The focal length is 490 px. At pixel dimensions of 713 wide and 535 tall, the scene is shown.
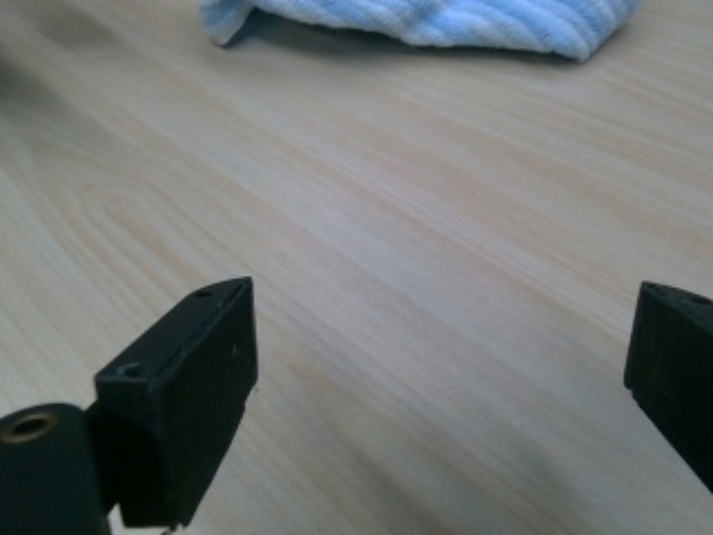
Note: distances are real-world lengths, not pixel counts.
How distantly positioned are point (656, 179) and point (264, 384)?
0.155m

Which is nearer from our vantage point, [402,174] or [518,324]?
[518,324]

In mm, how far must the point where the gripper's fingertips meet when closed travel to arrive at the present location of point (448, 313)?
39

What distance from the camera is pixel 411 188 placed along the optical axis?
0.179m

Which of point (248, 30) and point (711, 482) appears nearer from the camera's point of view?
point (711, 482)

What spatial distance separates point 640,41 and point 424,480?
0.225 m

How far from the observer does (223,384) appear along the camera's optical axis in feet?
0.272

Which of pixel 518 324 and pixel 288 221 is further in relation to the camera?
pixel 288 221

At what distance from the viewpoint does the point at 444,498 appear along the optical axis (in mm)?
119

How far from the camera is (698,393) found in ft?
0.240

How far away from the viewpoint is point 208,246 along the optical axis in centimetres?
17.2

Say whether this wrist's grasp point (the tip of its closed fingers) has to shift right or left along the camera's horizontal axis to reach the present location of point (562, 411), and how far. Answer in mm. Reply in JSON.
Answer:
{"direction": "right", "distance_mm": 39}

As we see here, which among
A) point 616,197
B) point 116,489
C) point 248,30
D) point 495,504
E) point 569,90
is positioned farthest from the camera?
point 248,30

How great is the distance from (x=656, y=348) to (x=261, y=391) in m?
0.101

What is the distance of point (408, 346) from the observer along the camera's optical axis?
14.3 cm

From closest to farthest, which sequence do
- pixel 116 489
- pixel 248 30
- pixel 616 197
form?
pixel 116 489
pixel 616 197
pixel 248 30

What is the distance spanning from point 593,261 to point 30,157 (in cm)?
22.2

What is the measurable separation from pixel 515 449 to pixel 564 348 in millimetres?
34

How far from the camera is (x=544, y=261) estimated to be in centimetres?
15.5

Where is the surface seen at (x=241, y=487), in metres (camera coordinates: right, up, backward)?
(-0.029, -0.056, -0.126)

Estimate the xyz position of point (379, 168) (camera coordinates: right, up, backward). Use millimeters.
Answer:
(9, 38, -187)

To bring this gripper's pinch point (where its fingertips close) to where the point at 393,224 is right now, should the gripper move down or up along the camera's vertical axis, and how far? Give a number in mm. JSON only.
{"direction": "up", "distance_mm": 22}

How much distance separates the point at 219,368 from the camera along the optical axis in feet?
0.267

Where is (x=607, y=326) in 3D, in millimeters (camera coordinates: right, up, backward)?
(75, -18, -140)

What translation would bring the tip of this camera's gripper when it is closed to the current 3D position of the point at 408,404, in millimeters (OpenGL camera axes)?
(-3, -31, -22)

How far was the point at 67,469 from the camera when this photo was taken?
0.180ft

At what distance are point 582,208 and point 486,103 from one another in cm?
6.6
